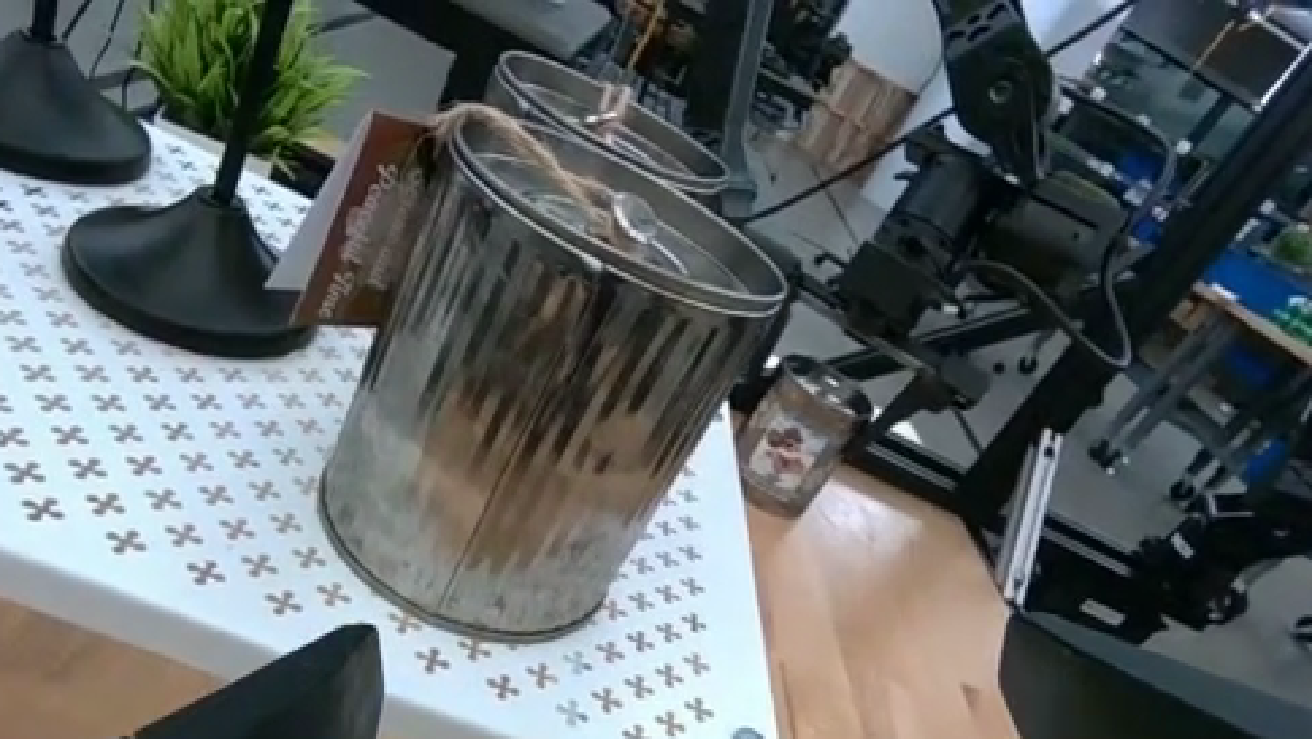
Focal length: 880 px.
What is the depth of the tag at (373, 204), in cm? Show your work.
True span: about 4.9 cm
Edges: (314, 323), (416, 120)
Span in pixels = sqrt((416 - 314)^2 + (323 - 120)^2) = 227 px
Distance from the camera = focal length * true span / span in pixels = 880 * 4.9 / 227 = 19.0 cm
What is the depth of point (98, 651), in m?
0.30
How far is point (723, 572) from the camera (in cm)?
26.4
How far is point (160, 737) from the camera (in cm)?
7.5
